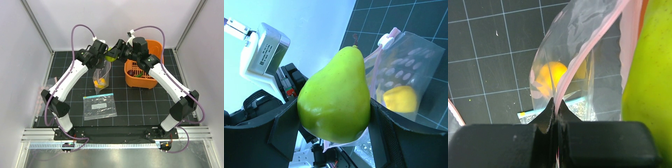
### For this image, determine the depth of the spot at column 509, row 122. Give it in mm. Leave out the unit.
423

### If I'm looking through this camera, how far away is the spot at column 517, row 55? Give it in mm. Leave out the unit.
391

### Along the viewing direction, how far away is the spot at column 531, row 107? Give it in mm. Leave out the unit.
414

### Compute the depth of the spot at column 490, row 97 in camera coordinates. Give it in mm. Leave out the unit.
412

